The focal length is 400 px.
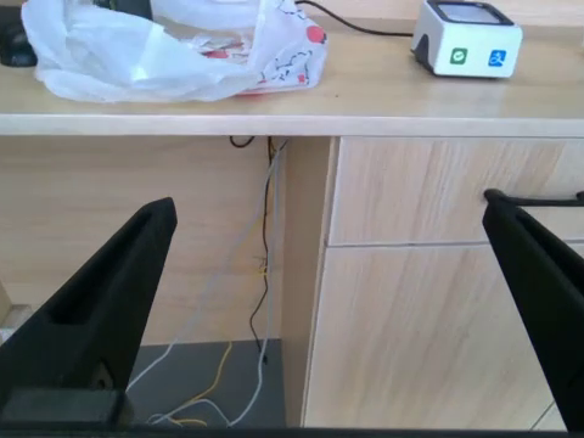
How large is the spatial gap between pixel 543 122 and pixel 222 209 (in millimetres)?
696

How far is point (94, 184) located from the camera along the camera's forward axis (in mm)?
882

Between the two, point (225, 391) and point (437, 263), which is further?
point (225, 391)

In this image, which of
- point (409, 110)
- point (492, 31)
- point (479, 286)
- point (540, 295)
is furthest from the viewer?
point (479, 286)

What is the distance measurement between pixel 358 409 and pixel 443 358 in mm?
174

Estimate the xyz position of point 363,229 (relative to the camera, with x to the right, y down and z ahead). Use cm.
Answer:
(7.8, 1.2, 43.4)

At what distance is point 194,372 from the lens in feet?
3.725

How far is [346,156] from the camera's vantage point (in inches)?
14.87

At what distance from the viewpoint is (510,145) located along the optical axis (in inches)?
15.10

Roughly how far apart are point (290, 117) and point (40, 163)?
28.45 inches

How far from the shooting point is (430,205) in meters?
0.420

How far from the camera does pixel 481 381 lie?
25.30 inches

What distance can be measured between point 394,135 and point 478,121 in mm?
80

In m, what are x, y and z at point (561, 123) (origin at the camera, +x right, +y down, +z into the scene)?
(0.259, -0.092, 0.373)

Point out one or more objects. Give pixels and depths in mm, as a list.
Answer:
- cabinet doors [426,304]: 518 mm

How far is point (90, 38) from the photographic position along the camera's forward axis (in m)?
0.279

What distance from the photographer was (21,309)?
109.1cm

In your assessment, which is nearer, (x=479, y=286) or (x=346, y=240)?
(x=346, y=240)
